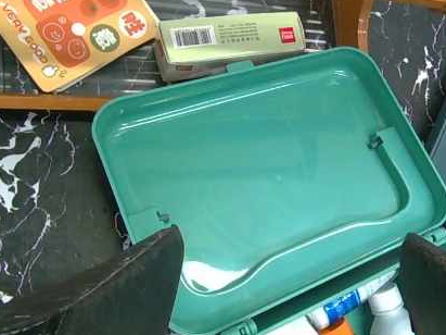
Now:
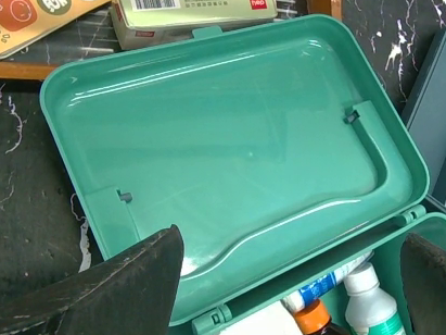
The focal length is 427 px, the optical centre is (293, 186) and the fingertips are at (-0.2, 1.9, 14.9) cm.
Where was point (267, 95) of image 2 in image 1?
[295, 121]
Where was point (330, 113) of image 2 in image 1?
[356, 138]
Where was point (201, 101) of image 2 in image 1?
[233, 129]
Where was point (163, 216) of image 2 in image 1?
[196, 236]
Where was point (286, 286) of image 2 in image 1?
[310, 303]
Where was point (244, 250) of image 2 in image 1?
[271, 268]
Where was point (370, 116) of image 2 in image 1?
[393, 142]
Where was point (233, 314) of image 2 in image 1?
[259, 328]
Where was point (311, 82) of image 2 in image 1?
[339, 108]
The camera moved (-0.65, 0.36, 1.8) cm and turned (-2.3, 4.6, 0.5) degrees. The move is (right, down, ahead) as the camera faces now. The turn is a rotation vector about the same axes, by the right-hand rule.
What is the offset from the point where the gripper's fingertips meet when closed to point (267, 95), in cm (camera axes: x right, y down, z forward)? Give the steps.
Same point in image 1: (295, 121)
Lens distortion: small
Corrected for the turn = (295, 121) rotated by (2.3, -4.6, -0.5) degrees = (260, 103)
Disparity in y = 103 - 95 = 8 px, too small to triangulate
Depth ≈ 30.1 cm
Right of the camera = (x - centre x) · depth / focal length = (267 - 293) · 30.1 / 427 = -1.8 cm
Down from the camera = (y - centre y) · depth / focal length = (95 - 186) · 30.1 / 427 = -6.4 cm
Offset = (right, down, depth) - fingertips = (-1.8, -6.4, 30.1) - (-0.2, 1.9, 14.9) = (-1.6, -8.3, 15.2) cm
Would the fingertips close on that exact spot? no
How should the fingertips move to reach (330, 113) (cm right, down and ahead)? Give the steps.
Same point in image 1: (356, 138)
Lens distortion: small
Corrected for the turn = (356, 138) rotated by (2.3, -4.6, -0.5) degrees = (321, 121)
Disparity in x = 321 - 330 = -9 px, too small to triangulate
Depth ≈ 31.5 cm
Right of the camera = (x - centre x) · depth / focal length = (330 - 293) · 31.5 / 427 = 2.7 cm
Down from the camera = (y - centre y) · depth / focal length = (113 - 186) · 31.5 / 427 = -5.4 cm
Offset = (right, down, depth) - fingertips = (2.7, -5.4, 31.5) - (-0.2, 1.9, 14.9) = (2.9, -7.3, 16.6) cm
Would the fingertips close on that exact spot? no
